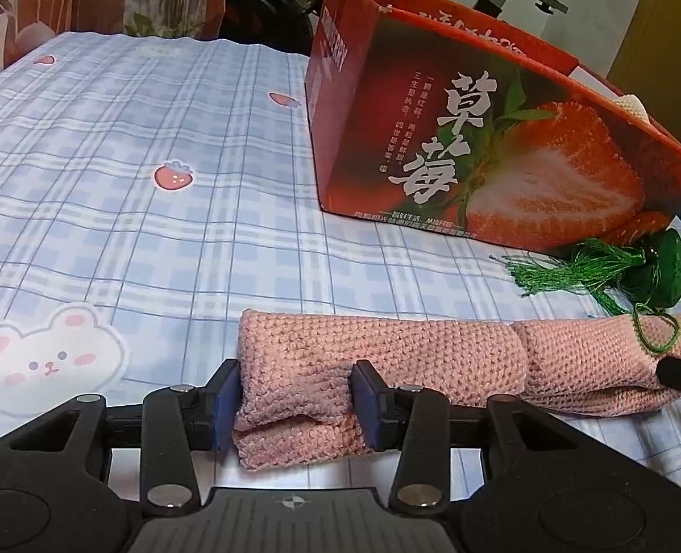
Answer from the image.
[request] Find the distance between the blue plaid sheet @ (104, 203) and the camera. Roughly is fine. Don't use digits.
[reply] twenty-one centimetres
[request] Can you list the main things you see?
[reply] Folded pink cloth, red strawberry box, green tassel, plaid tablecloth, gripper jaws
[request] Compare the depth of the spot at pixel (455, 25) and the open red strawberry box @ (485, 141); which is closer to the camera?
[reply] the open red strawberry box @ (485, 141)
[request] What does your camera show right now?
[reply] Your gripper's jaws are at a folded pink textured cloth on a blue and white plaid cover, with a red strawberry box and a green tassel behind it.
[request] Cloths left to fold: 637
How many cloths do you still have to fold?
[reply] I still have 637 cloths to fold.
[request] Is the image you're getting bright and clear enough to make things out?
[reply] Yes, well lit and fairly sharp
